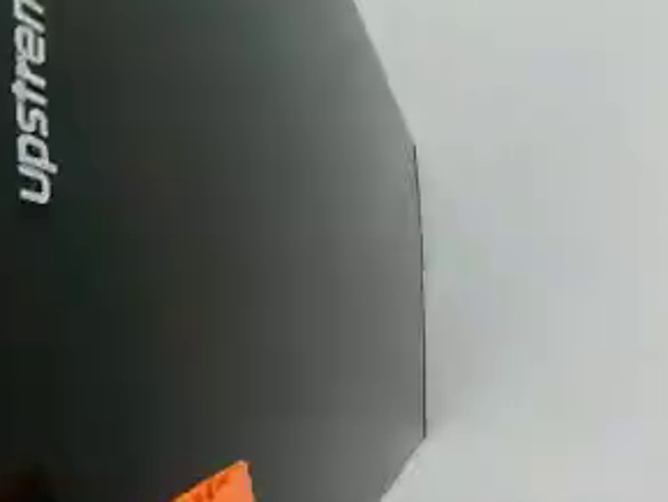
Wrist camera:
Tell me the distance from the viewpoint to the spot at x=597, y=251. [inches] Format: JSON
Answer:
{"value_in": 32.0}
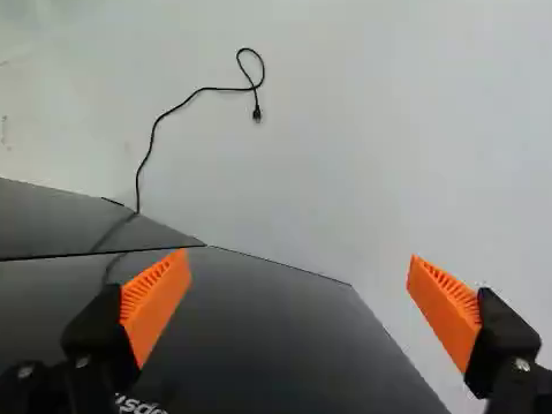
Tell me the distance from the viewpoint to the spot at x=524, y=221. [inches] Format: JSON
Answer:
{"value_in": 31.5}
